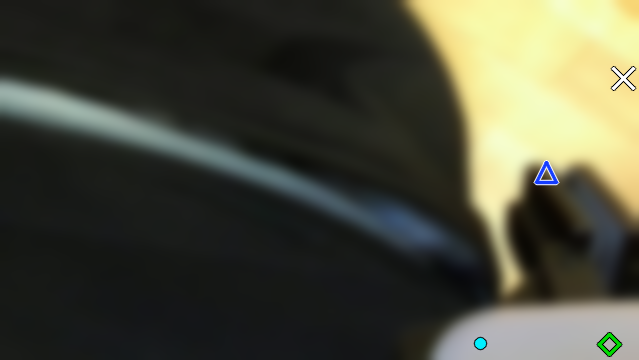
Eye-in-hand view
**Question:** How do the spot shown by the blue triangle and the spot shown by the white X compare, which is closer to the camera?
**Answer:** the spot shown by the blue triangle

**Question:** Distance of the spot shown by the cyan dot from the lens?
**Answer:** approximately 7.4 centimetres

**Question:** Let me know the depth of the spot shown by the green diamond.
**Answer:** approximately 7.0 centimetres

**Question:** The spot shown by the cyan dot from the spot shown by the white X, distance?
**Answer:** approximately 17.8 centimetres

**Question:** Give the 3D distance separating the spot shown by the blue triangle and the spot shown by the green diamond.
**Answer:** approximately 7.7 centimetres

